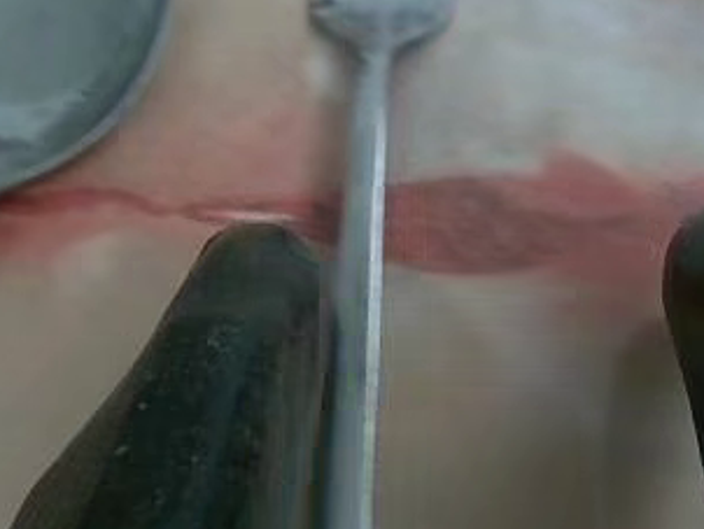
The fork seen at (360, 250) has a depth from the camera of 0.13 m.
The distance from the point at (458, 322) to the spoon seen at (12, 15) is 0.08 m.
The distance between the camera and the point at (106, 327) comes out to 0.13 m.
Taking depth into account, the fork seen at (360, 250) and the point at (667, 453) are 0.05 m apart.
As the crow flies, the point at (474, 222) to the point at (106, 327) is 0.05 m.
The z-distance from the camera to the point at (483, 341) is 0.12 m.
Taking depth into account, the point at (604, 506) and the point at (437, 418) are 0.02 m apart.
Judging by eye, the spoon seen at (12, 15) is 0.14 m from the camera.
